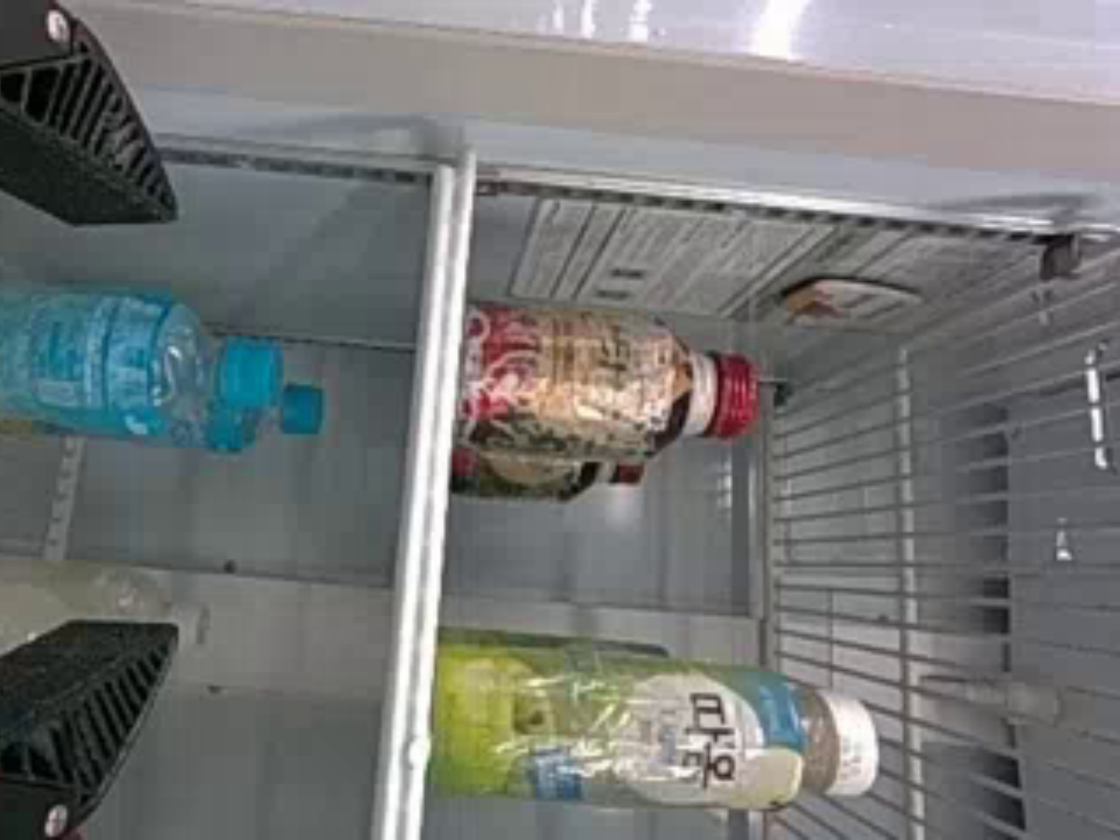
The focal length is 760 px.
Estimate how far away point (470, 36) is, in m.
0.253
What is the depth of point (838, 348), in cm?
49.6
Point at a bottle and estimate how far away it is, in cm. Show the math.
Position in the image: (96, 362)
Endpoints: (59, 430), (77, 291)
Apparent size = √((77 − 59)² + (430 − 291)²) = 140 px
True size ≈ 6.2 cm
Distance = focal length × true size ÷ apparent size = 760 × 6.2 ÷ 140 = 33.7 cm
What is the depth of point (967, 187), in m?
0.314
